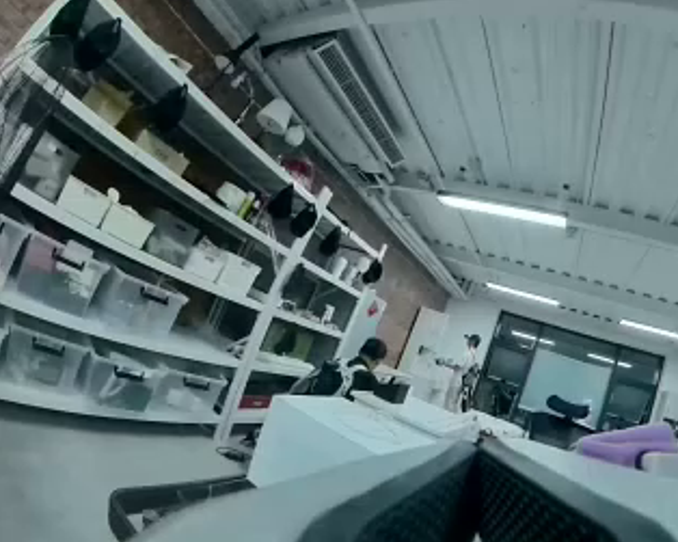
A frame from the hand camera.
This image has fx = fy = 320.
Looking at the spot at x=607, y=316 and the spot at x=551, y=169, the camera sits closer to the spot at x=551, y=169.
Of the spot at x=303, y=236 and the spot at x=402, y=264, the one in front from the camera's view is the spot at x=303, y=236.
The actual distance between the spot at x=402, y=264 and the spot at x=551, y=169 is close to 9.0 ft.
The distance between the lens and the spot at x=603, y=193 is 6.4 ft.
